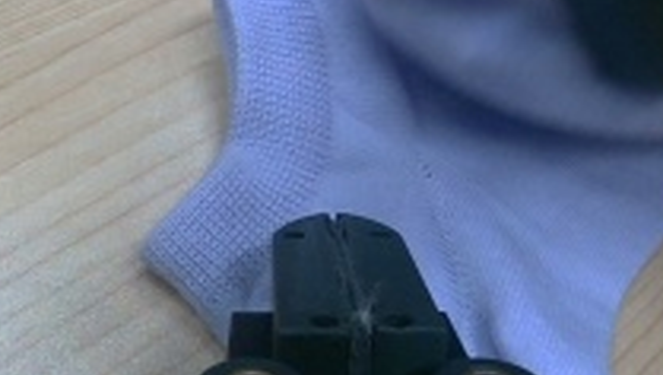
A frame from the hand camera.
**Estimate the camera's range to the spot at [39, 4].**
It's 13.8 cm away.

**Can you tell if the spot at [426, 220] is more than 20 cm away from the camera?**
no

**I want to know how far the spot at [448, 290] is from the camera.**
10.3 cm.

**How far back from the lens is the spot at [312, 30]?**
Approximately 11.8 cm.

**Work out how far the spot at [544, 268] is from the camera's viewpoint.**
Close to 10.8 cm.

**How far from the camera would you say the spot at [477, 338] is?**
The depth is 10.0 cm.

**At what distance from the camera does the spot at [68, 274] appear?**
10.9 cm from the camera.

